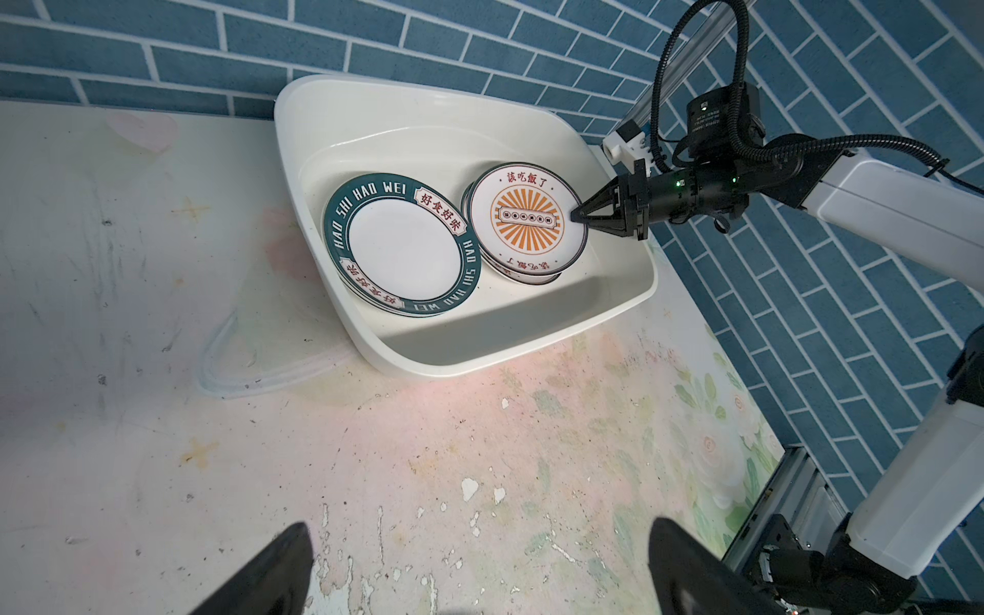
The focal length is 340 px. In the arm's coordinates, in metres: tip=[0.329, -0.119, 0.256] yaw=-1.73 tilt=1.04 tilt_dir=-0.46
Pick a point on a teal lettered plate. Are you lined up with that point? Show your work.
Teal lettered plate: at (403, 251)
Where the gripper would land, going straight down: (349, 531)
Offset right in the image ≈ 0.011 m
Offset up in the image ≈ 0.262 m
Image right, in the arm's axes = (cos(yaw), sin(yaw)) = (cos(-1.73), sin(-1.73)) = (-0.159, -0.987)
Image up, in the arm's axes = (-sin(yaw), cos(yaw)) = (0.987, -0.159)
Move = offset right × image right + offset up × image up = 0.011 × (-0.159, -0.987) + 0.262 × (0.987, -0.159) = (0.257, -0.053) m
Goal = tip + move = (0.329, -0.119) + (0.257, -0.053) = (0.586, -0.172) m
Length of the move = √(0.257² + (-0.053)²) = 0.262 m
Lined up (within 0.02 m)? 0.262 ≥ 0.02, so no
